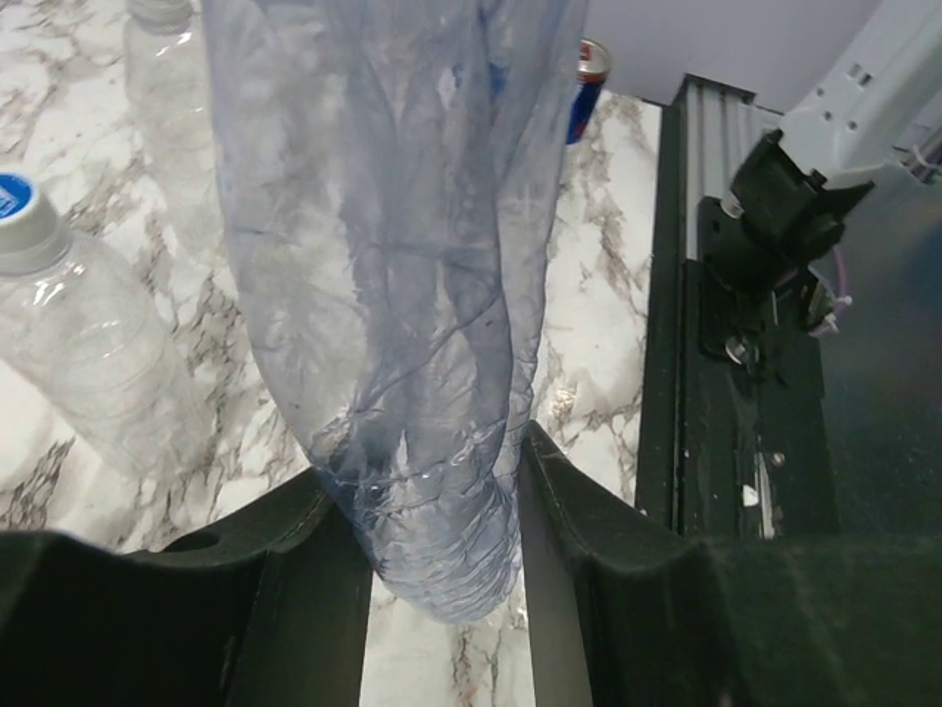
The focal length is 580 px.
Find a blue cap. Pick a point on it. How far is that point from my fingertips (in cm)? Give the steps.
Where the fingertips would meet: at (450, 433), depth: about 14.9 cm
Blue cap: at (19, 217), depth: about 20.0 cm
Forward = object depth - fingertip depth = 20.0 - 14.9 = 5.1 cm
Right of the fingertips: about -15.4 cm
Down from the fingertips: about -6.9 cm
Straight-line distance = sqrt(forward^2 + right^2 + down^2) = sqrt(5.1^2 + (-15.4)^2 + (-6.9)^2) = 17.6 cm
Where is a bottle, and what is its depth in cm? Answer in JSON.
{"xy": [111, 354], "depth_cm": 25.2}
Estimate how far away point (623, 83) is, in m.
0.73
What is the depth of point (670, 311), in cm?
53.1
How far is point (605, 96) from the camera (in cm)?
66.9
